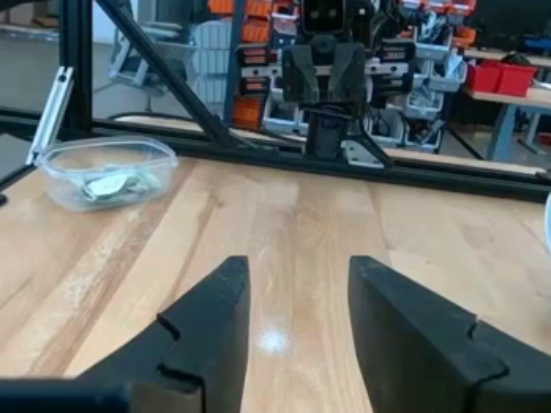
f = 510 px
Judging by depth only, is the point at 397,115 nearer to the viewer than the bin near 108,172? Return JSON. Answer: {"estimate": false}
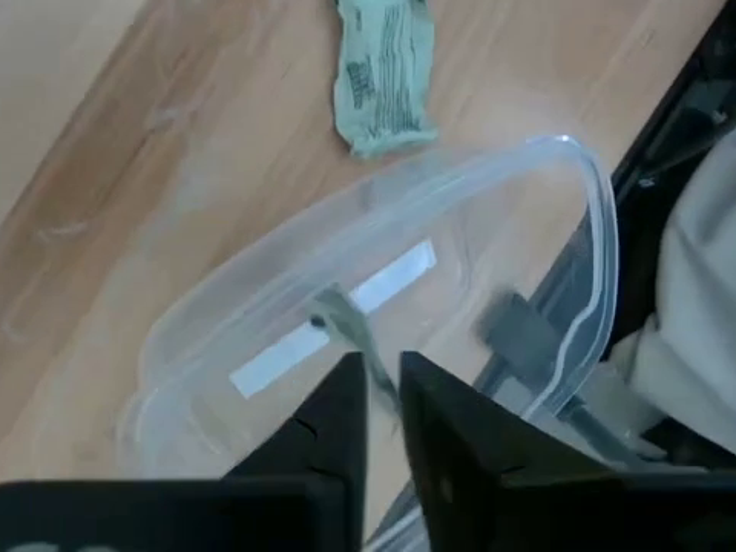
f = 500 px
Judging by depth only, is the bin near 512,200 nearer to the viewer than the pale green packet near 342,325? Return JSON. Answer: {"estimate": false}
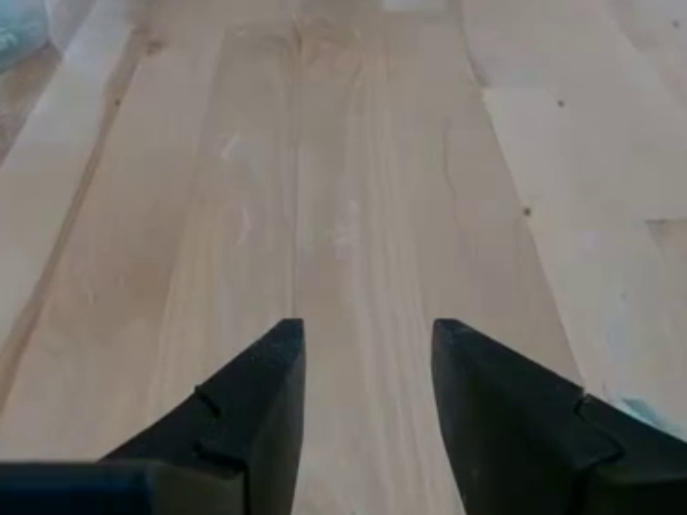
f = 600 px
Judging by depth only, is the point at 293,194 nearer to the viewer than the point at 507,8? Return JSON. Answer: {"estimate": true}
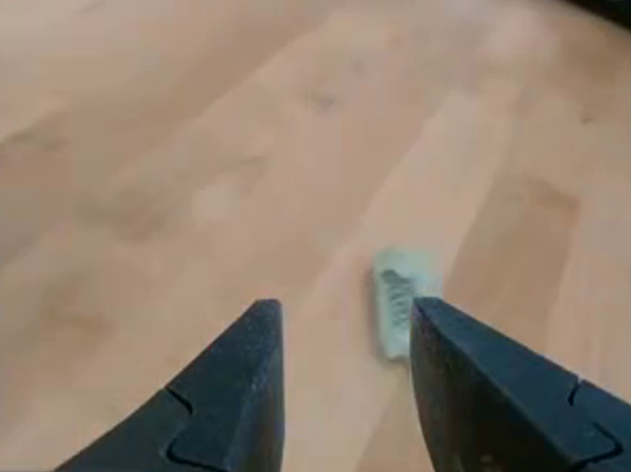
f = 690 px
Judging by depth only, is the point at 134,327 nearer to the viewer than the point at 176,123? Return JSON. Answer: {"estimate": true}
